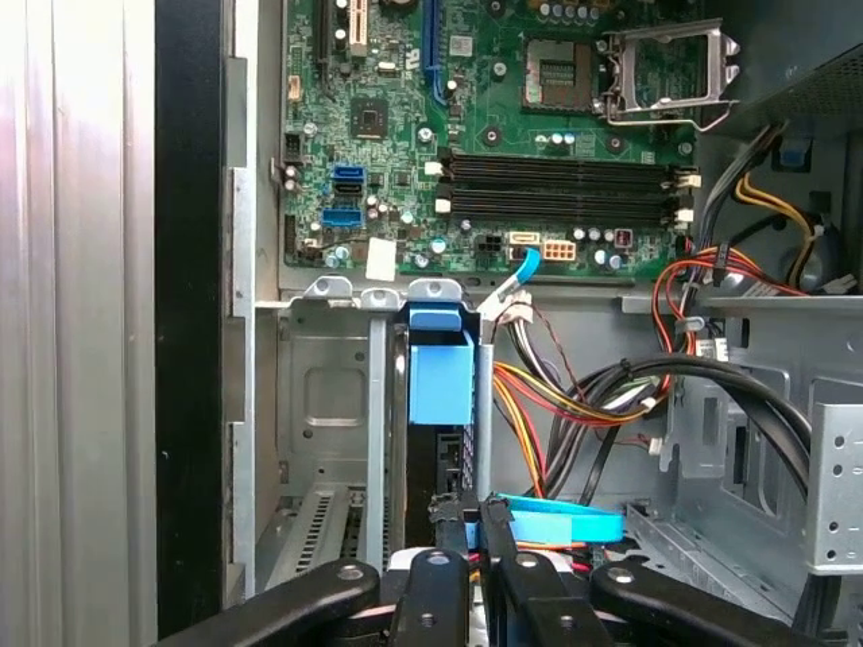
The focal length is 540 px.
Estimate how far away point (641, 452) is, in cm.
34.2
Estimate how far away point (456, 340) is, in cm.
17.8
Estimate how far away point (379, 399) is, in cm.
17.8
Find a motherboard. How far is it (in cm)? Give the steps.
Location: (453, 140)
Edges: (285, 139), (693, 139)
Size in pixels = 693 − 285 = 408 px
True size ≈ 24.1 cm
Depth = focal length × true size / size in pixels = 540 × 24.1 / 408 = 31.9 cm
